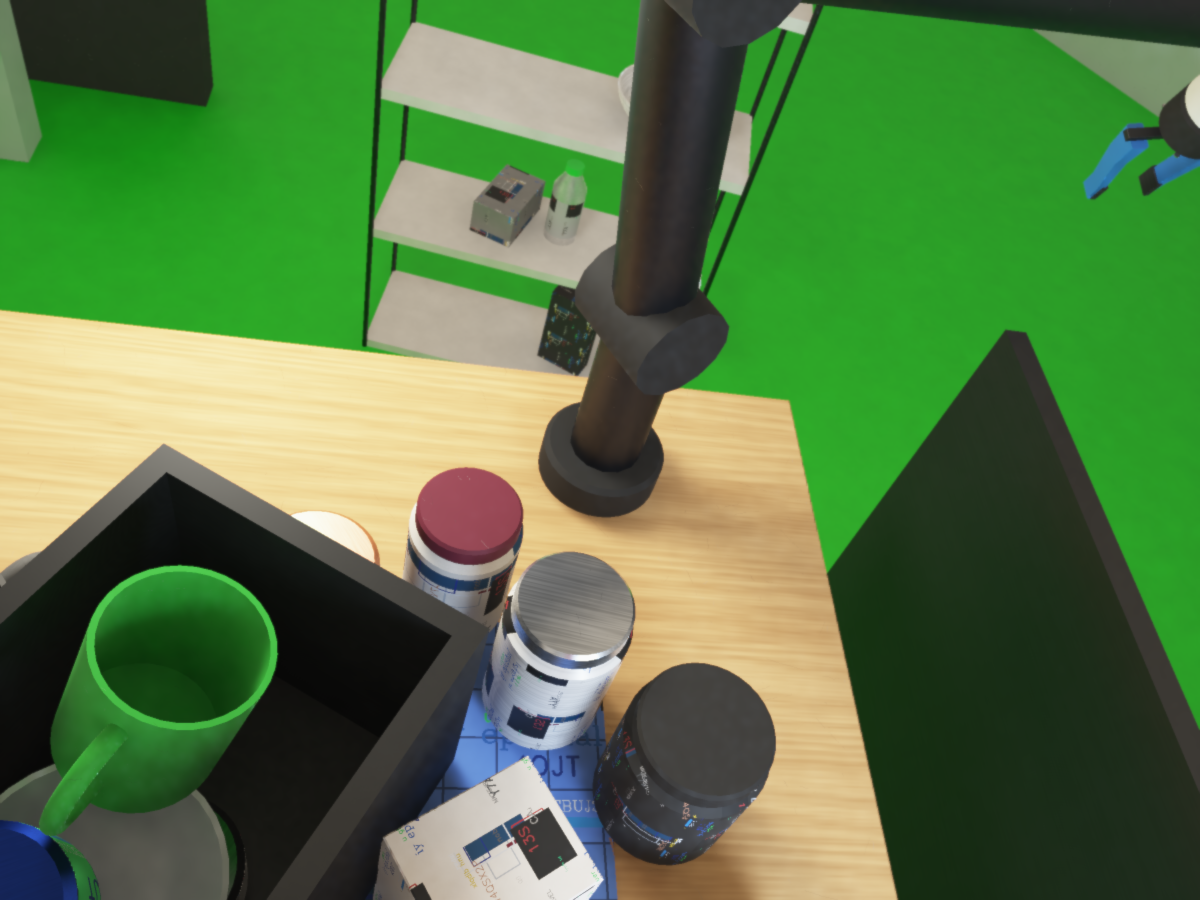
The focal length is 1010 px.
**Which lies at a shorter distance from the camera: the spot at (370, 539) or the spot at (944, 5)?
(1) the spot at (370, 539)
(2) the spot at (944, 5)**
2

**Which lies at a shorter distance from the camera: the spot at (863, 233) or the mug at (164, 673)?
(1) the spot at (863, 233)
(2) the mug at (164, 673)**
2

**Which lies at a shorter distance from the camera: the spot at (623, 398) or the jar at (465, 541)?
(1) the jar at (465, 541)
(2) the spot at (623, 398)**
1

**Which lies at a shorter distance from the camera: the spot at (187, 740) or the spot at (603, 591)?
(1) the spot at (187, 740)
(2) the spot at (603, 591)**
1

